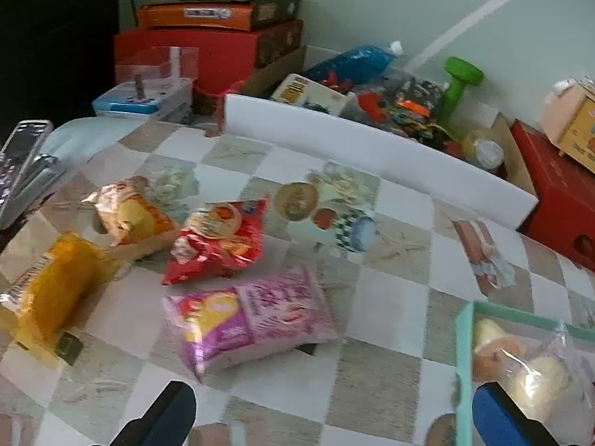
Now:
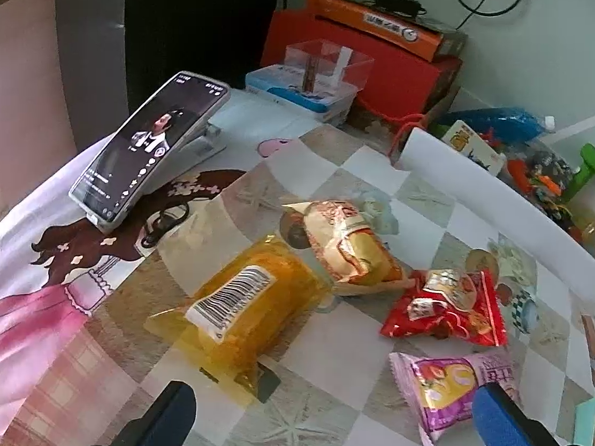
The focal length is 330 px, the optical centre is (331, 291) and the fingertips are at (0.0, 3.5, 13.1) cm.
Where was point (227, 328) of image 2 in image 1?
[20, 303]
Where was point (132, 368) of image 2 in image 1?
out of view
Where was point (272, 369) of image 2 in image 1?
[77, 336]
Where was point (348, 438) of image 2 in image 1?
[136, 386]
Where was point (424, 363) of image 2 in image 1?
[185, 300]
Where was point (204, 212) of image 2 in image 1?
[28, 227]
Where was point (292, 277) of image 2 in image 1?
[72, 254]
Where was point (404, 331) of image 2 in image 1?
[179, 276]
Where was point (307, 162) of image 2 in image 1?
[121, 159]
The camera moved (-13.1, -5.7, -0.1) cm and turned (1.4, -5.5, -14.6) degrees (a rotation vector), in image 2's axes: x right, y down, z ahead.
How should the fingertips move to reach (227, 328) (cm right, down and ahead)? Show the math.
In image 1: (20, 303)
Lens distortion: too large to triangulate
Depth by eye ~ 16.1 cm
Right of the camera ~ -5.3 cm
Down from the camera ~ 1.9 cm
From the fingertips = (right, down, depth) - fingertips = (-5.3, 1.9, 16.1) - (0.0, 3.5, 13.1) = (-5.3, -1.6, 3.0) cm
Would the fingertips close on that exact spot? no
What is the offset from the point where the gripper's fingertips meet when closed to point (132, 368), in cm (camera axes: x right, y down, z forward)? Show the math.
In image 1: out of view, so can't triangulate
Depth by eye ~ 16.8 cm
Right of the camera ~ -11.9 cm
Down from the camera ~ 4.6 cm
From the fingertips = (right, down, depth) - fingertips = (-11.9, 4.6, 16.8) - (0.0, 3.5, 13.1) = (-11.9, 1.1, 3.7) cm
Would the fingertips close on that exact spot? no
